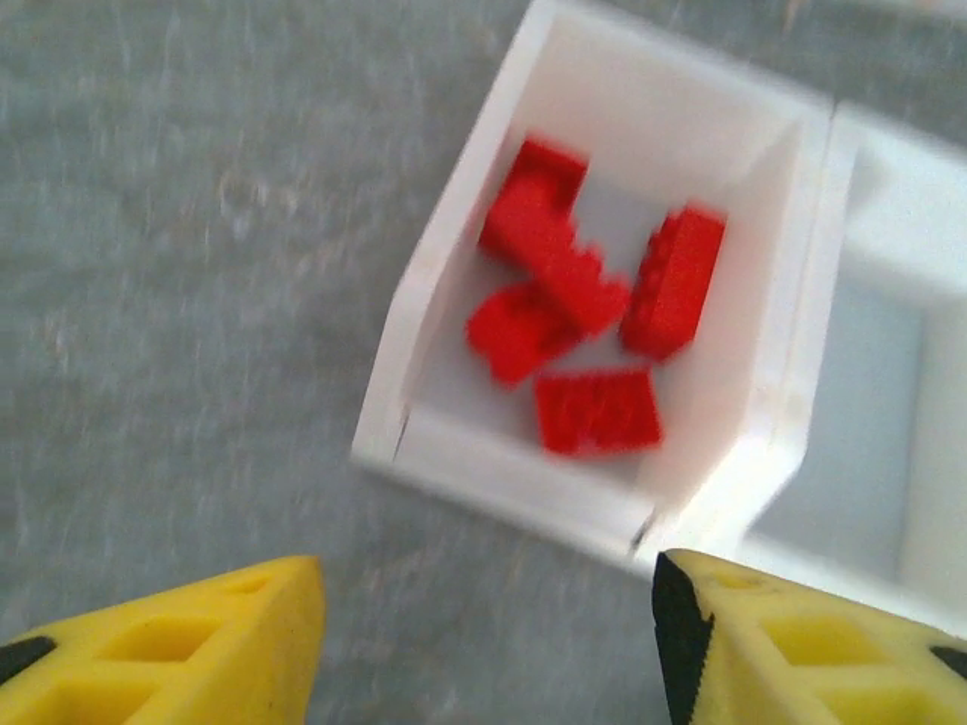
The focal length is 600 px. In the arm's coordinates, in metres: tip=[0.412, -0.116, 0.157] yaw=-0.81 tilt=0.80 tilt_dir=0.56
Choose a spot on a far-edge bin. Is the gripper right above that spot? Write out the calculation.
Far-edge bin: at (443, 455)
Where the gripper would land: (415, 573)
Offset right in the picture ≈ 0.006 m
Offset up in the picture ≈ 0.038 m
Picture right, in the arm's axes = (cos(yaw), sin(yaw)) = (cos(-0.81), sin(-0.81)) = (0.689, -0.724)
Picture up, in the arm's axes = (-sin(yaw), cos(yaw)) = (0.724, 0.689)
Move = offset right * picture right + offset up * picture up = 0.006 * (0.689, -0.724) + 0.038 * (0.724, 0.689) = (0.032, 0.022) m
Goal = tip + move = (0.412, -0.116) + (0.032, 0.022) = (0.444, -0.094) m
Length of the move = sqrt(0.032^2 + 0.022^2) = 0.039 m
Lined up (within 0.02 m)? 0.039 >= 0.02, so no
